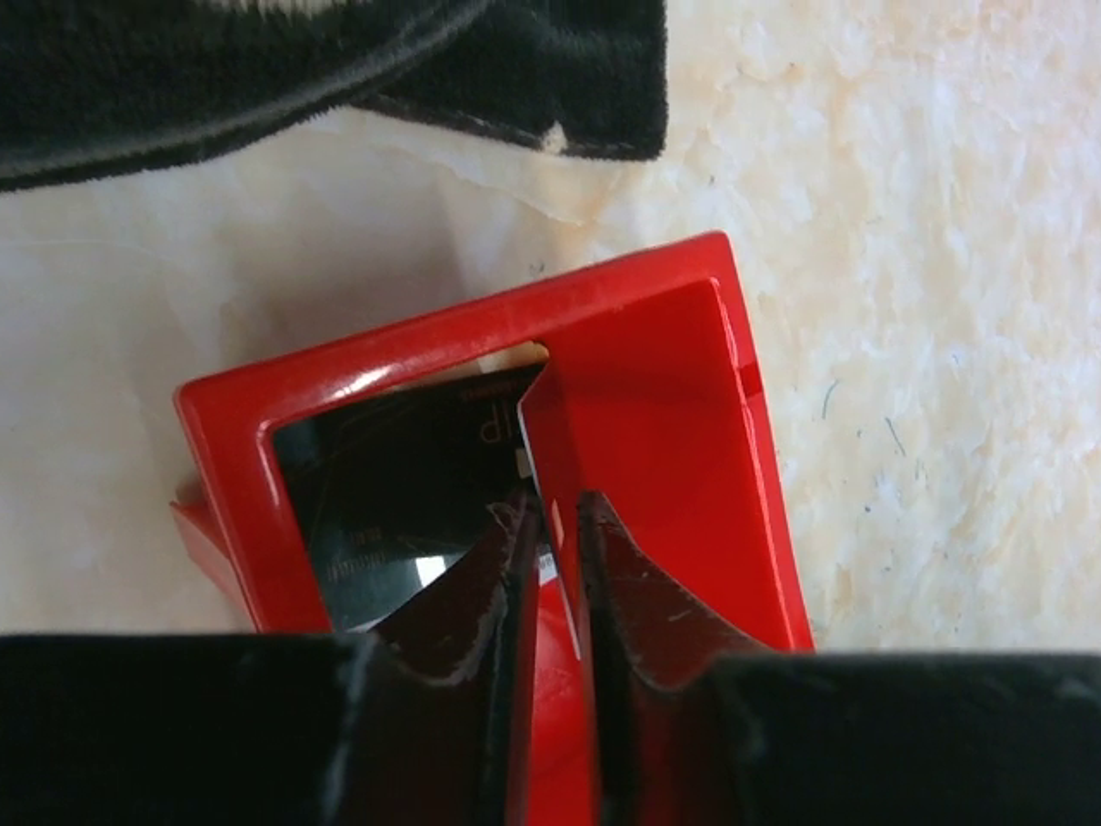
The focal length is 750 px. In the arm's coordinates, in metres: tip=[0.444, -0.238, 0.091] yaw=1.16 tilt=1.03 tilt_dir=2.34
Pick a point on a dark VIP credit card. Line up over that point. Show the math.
Dark VIP credit card: pixel (401, 465)
Spot straight below the gripper: (451, 496)
Offset right in the picture ≈ -0.013 m
Offset up in the picture ≈ 0.008 m
Picture right, in the arm's axes = (cos(yaw), sin(yaw)) = (cos(1.16), sin(1.16)) = (0.399, 0.917)
Picture up, in the arm's axes = (-sin(yaw), cos(yaw)) = (-0.917, 0.399)
Move = offset right × picture right + offset up × picture up = -0.013 × (0.399, 0.917) + 0.008 × (-0.917, 0.399) = (-0.013, -0.009) m
Goal = tip + move = (0.444, -0.238) + (-0.013, -0.009) = (0.431, -0.247) m
Distance to move = √((-0.013)² + (-0.009)²) = 0.016 m
Lined up before moving (within 0.02 m)? 0.016 < 0.02, so yes
